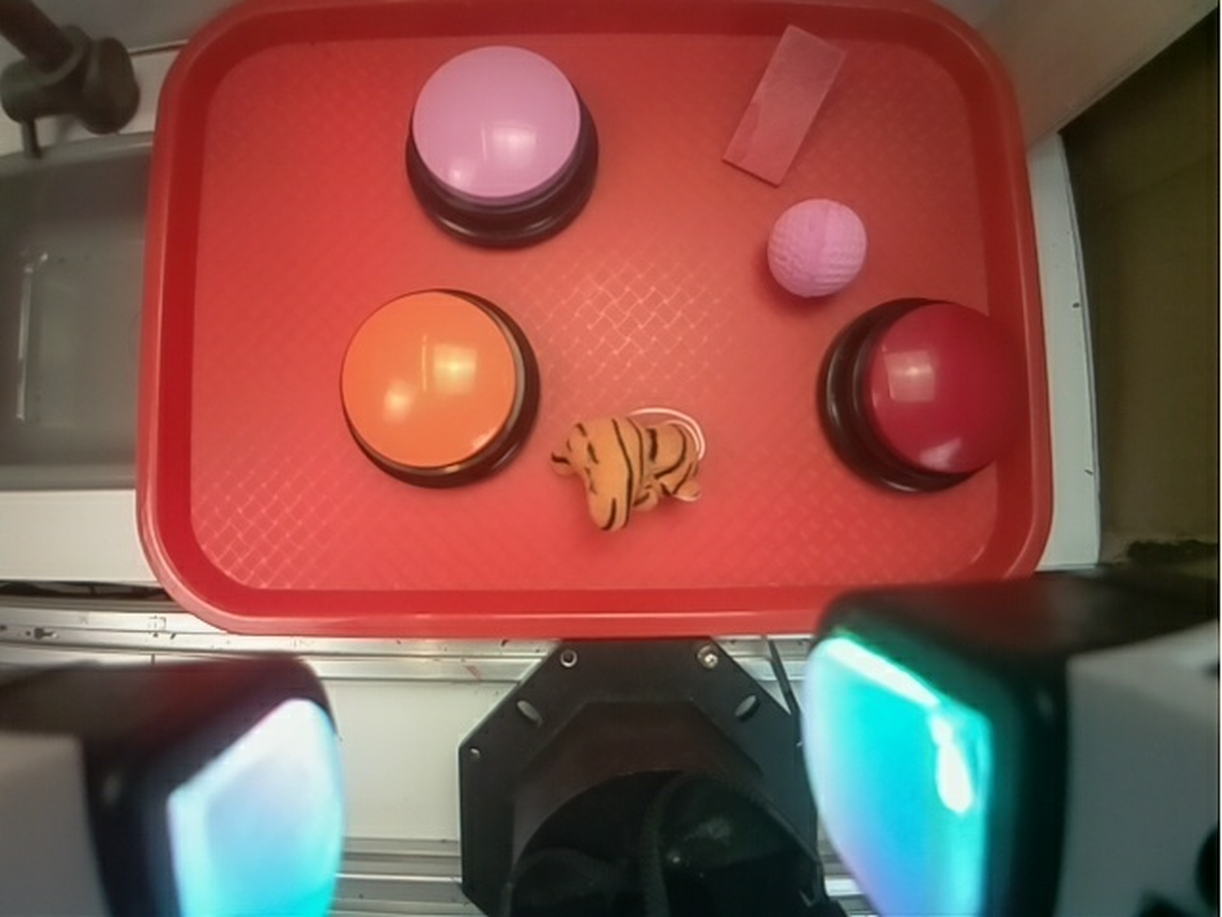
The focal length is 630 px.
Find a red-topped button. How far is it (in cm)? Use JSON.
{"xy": [938, 384], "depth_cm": 25.5}
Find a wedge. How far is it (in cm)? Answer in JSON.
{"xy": [787, 106], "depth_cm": 28.1}
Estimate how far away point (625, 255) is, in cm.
29.2
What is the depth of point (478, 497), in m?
0.287
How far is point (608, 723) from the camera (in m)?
0.253
